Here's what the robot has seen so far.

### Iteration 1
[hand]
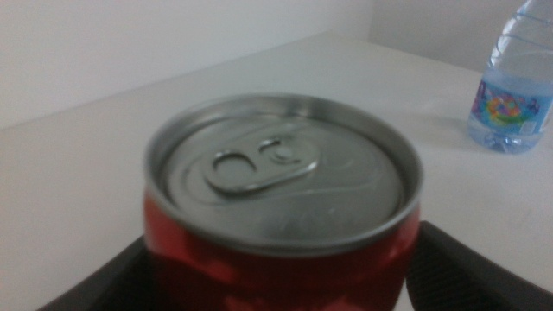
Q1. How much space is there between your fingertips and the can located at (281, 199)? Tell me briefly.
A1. Looks like 14.0 cm.


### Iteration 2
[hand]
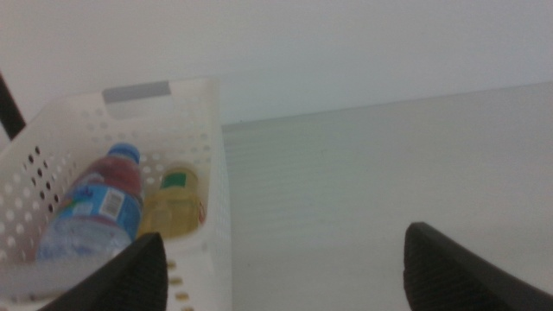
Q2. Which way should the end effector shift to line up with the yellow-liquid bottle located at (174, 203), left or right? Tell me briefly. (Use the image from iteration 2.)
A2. The answer is left.

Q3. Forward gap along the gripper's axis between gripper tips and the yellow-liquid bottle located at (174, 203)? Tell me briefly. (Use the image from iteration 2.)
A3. Around 24.5 cm to go.

